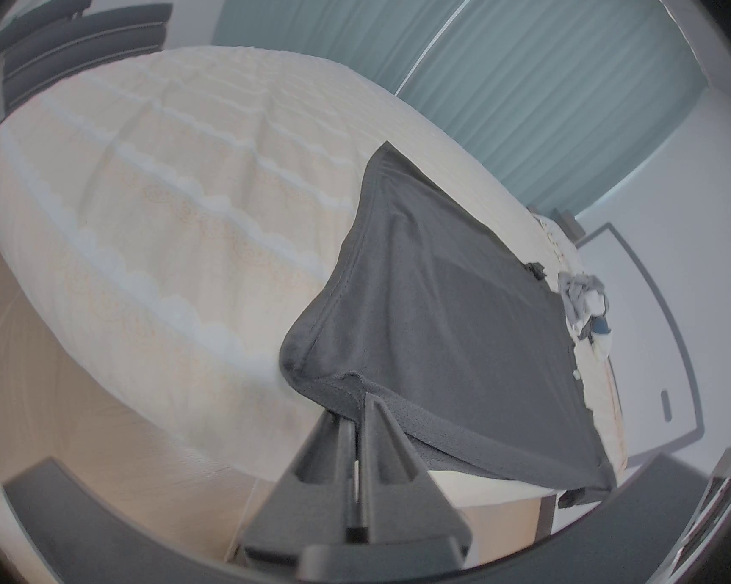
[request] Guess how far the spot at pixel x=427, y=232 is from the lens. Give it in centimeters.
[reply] 24.5
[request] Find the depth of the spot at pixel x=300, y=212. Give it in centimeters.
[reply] 16.5
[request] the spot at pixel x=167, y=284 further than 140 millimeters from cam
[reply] No.
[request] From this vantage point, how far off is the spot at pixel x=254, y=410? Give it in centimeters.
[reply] 9.4
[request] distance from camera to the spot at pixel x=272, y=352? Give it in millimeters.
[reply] 109
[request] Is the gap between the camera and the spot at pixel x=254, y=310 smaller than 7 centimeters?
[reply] No.
